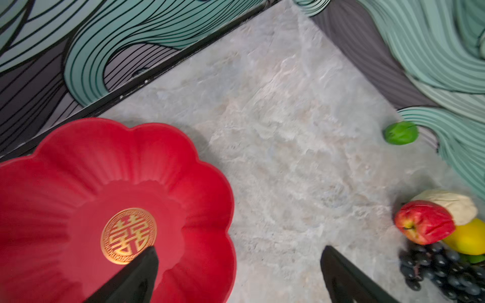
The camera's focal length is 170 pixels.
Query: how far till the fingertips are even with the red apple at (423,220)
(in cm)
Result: 15.9cm
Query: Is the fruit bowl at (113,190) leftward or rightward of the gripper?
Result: Left
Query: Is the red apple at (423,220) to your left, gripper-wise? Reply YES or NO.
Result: NO
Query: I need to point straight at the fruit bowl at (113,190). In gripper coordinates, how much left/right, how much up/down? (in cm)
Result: 16.4cm left, 5.1cm down
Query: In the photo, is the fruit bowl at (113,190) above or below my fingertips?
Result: Above
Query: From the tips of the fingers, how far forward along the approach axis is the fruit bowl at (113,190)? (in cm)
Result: 11.7cm
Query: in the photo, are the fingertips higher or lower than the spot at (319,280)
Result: Higher
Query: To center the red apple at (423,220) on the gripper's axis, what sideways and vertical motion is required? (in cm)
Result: 33.0cm right, 14.7cm down
